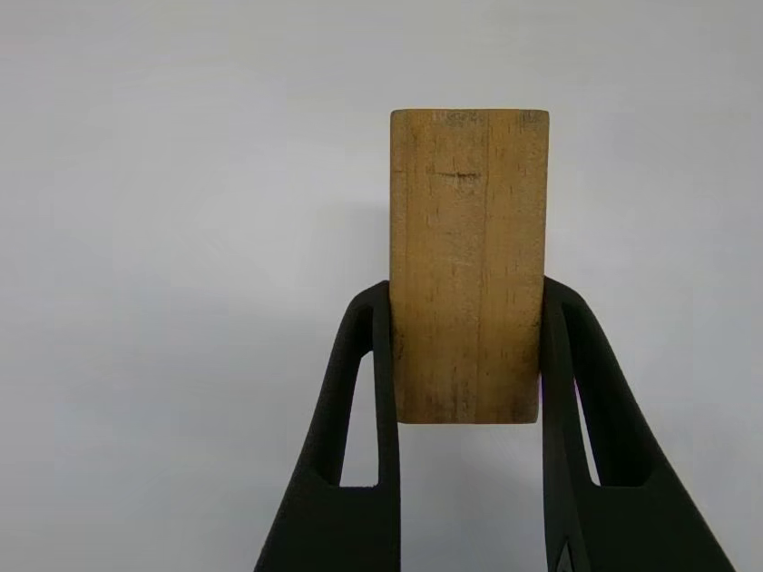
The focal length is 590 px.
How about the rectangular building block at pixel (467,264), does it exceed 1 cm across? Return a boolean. true
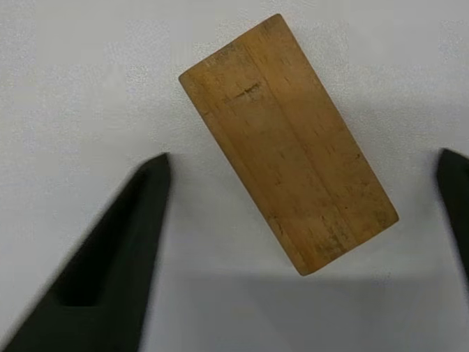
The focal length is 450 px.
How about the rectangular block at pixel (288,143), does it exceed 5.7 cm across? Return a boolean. false
